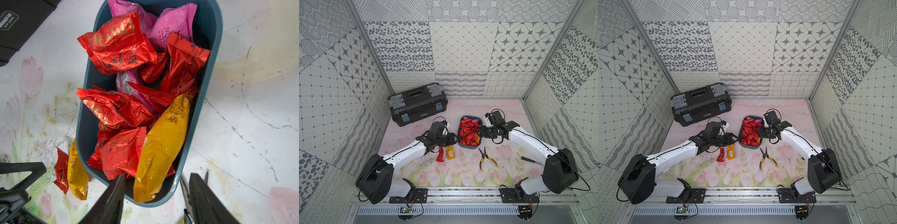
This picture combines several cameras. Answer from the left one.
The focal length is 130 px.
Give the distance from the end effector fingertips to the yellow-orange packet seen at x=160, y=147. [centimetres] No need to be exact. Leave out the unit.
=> 3
